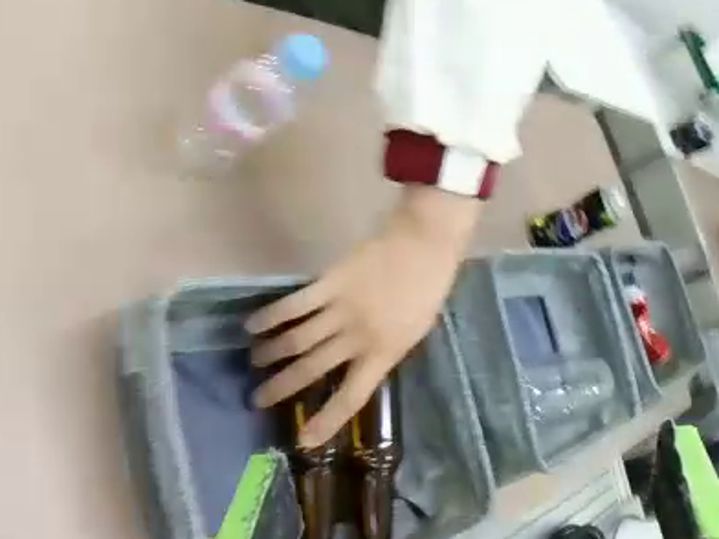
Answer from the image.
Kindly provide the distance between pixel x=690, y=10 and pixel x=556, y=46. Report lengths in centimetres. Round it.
178
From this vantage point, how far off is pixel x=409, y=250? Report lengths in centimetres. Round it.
46
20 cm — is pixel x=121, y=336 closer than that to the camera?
No
